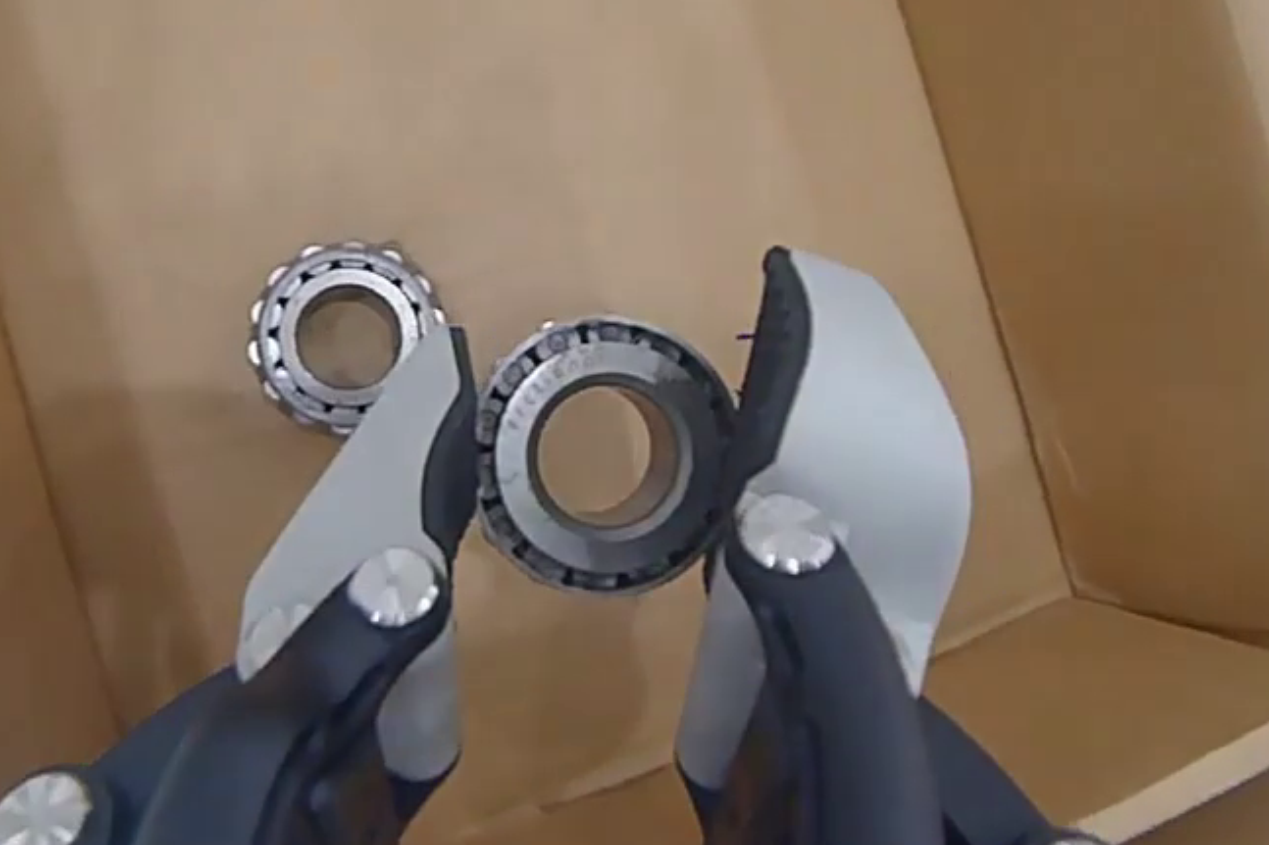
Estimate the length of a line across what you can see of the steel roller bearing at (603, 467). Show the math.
Real size ≈ 3.6 cm
Opposite edges: (595, 591), (613, 317)
Apparent size = sqrt((613 - 595)^2 + (591 - 317)^2) = 275 px
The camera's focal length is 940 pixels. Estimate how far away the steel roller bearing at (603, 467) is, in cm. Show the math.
Distance from the camera = focal length * real size / apparent size = 940 * 3.6 / 275 = 12.3 cm
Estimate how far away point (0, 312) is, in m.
0.172
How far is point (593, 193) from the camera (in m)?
0.192
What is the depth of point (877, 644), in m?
0.078
